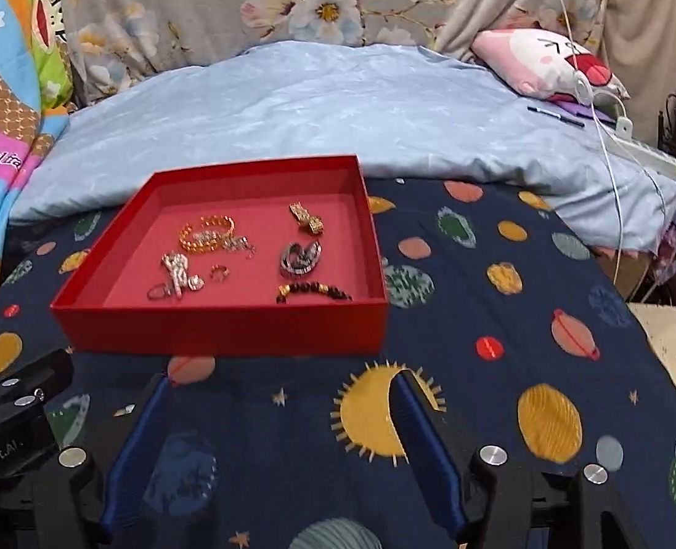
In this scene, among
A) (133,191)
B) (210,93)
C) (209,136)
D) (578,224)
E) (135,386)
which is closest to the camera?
(135,386)

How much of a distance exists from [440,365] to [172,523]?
19.5 cm

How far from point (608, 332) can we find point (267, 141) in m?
0.467

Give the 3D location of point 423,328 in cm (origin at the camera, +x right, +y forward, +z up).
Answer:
(6.3, 27.7, -3.9)

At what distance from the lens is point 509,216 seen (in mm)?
407

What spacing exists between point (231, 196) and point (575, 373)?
39.5cm

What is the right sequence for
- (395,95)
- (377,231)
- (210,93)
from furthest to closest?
1. (210,93)
2. (395,95)
3. (377,231)

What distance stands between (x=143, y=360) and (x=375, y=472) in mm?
182

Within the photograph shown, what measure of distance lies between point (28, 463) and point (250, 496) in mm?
136

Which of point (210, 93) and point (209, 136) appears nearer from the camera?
point (209, 136)

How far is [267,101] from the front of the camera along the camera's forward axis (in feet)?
2.202

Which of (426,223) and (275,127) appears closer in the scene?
(426,223)

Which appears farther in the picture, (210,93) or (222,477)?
(210,93)

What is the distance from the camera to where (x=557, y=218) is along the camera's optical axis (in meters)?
0.413

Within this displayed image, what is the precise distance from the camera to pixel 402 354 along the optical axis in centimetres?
25.8

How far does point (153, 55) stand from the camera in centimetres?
96.9

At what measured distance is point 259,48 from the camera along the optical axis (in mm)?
1014

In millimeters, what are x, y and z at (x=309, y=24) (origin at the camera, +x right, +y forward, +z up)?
(-61, 988, 764)

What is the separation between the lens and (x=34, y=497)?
4.7 centimetres

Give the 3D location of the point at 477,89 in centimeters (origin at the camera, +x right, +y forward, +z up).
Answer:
(36.2, 83.3, 45.7)

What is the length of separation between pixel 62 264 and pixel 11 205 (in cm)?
19.8

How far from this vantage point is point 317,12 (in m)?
0.956

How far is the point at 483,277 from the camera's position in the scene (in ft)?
1.056
